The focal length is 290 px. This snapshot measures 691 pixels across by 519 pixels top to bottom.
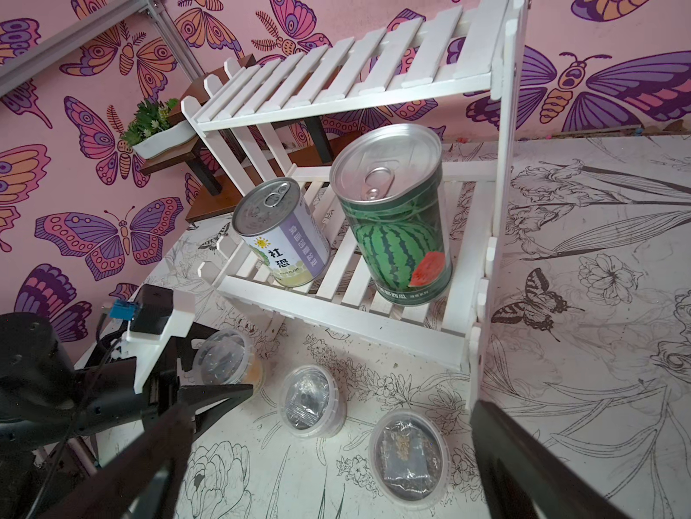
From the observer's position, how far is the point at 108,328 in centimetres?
60.2

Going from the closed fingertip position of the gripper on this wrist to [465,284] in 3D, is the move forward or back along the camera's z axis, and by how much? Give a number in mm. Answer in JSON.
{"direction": "forward", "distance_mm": 159}

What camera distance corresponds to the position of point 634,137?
0.44 meters

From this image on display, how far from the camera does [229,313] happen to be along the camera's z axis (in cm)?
51.3

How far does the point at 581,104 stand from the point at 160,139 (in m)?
0.78

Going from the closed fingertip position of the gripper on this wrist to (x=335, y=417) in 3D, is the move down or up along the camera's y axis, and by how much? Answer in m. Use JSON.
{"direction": "down", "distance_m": 0.112}

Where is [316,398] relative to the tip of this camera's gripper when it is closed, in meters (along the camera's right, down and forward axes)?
(-0.028, 0.091, 0.221)

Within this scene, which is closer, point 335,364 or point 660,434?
point 660,434

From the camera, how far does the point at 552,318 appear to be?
343 millimetres

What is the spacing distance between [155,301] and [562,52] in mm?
610

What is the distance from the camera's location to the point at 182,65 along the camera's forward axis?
731 millimetres

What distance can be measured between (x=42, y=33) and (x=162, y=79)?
0.716 feet

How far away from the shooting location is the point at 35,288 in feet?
1.83

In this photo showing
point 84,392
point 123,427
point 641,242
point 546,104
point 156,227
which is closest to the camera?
point 84,392

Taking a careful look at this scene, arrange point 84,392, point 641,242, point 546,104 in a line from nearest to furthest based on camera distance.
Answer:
point 84,392, point 641,242, point 546,104

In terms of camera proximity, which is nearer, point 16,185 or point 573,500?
point 573,500

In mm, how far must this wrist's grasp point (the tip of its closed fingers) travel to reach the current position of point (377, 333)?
153

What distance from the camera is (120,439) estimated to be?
0.44 m

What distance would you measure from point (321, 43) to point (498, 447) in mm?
675

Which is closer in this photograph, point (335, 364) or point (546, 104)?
point (335, 364)

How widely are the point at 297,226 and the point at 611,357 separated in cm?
33.4

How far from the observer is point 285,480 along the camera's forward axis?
33.6 cm

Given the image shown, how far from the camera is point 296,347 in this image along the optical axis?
43.1 centimetres

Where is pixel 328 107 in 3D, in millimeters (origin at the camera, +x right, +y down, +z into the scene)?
(-14, -108, 222)

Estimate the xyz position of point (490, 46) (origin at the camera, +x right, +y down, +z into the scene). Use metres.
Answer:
(0.087, -0.119, 0.178)

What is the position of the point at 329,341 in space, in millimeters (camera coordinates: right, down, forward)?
(-24, 109, 418)

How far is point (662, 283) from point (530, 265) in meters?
0.12
